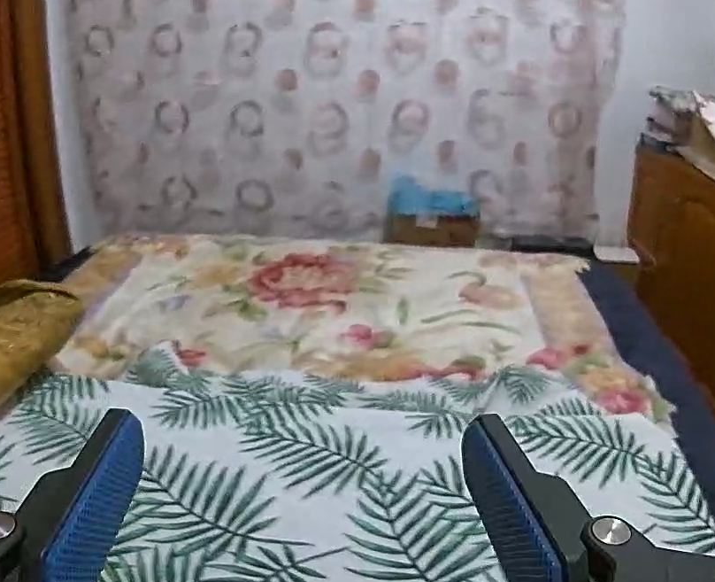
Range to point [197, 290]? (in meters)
1.265 m
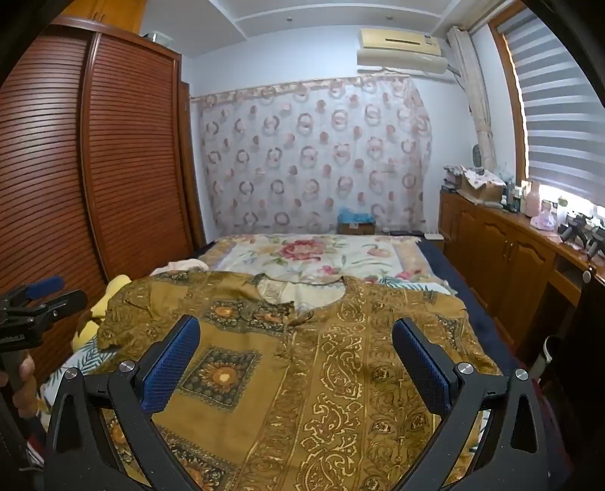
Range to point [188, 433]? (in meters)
0.175 m
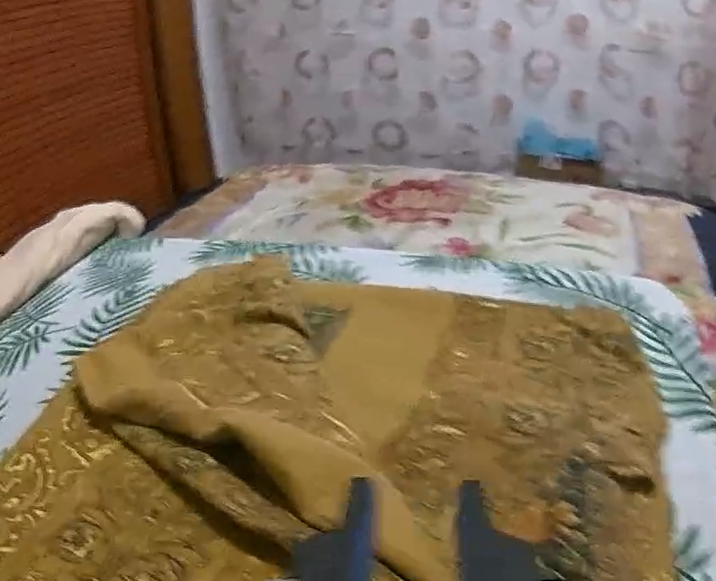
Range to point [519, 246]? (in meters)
1.062 m
